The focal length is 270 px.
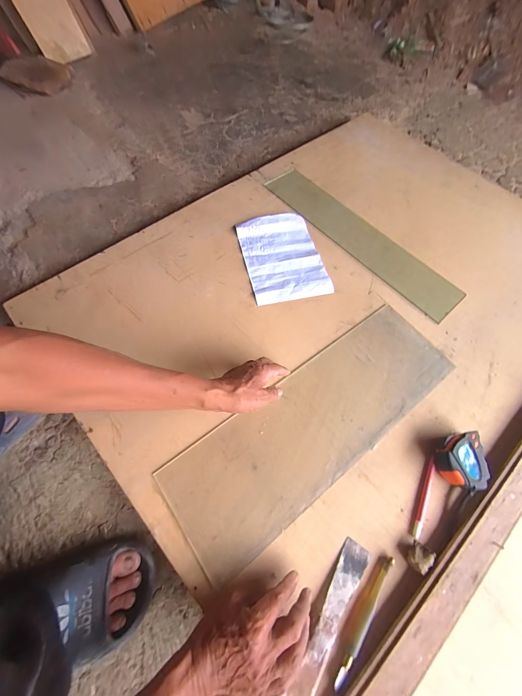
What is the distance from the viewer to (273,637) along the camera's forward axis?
31.1cm

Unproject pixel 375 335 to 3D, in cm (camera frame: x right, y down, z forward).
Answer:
(23.6, -2.7, 55.9)

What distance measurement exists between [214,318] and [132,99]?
980mm

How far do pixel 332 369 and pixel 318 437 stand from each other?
13.2cm

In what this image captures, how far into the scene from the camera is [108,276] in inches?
23.19

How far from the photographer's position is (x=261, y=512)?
41.5cm

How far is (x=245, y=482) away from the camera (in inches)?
17.04

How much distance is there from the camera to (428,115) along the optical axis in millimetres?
1046

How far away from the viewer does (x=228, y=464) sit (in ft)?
1.447

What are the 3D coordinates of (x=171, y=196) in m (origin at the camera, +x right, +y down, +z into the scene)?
(-0.251, -0.424, 0.761)

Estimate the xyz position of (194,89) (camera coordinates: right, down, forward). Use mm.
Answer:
(-241, -942, 991)

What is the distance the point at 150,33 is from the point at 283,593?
1.958 metres

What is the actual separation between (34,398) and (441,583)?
55.3 centimetres

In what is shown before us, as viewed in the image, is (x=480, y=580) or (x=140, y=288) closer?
(x=480, y=580)

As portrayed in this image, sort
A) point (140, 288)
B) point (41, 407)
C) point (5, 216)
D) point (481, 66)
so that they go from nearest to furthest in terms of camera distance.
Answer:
point (41, 407)
point (140, 288)
point (5, 216)
point (481, 66)

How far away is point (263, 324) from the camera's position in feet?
1.838

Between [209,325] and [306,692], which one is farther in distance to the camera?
[209,325]

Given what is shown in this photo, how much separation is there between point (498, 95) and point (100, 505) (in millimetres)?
1913

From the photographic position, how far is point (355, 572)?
1.265ft

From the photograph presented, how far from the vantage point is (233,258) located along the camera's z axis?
62.7 centimetres

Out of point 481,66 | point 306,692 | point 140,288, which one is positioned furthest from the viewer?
point 481,66

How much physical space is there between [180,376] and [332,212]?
1.938ft

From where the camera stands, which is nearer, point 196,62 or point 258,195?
point 258,195
